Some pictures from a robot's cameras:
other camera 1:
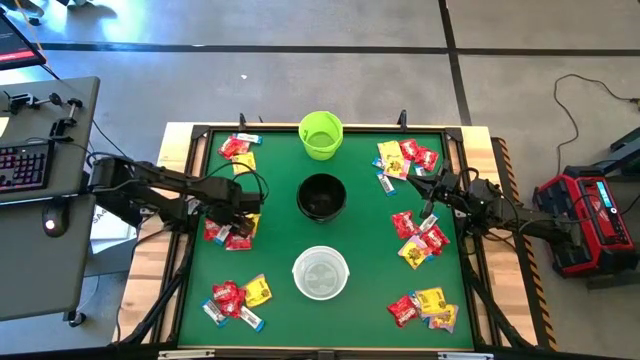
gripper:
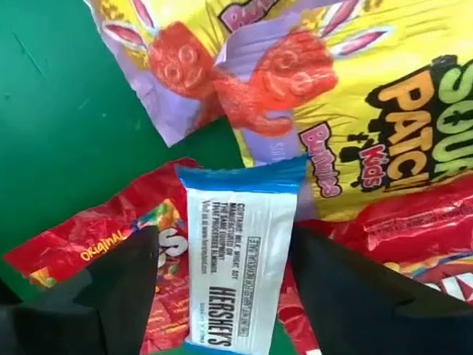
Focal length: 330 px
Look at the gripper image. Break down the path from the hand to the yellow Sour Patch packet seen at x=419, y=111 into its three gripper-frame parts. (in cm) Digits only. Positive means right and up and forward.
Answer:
3.9, 4.6, -2.4
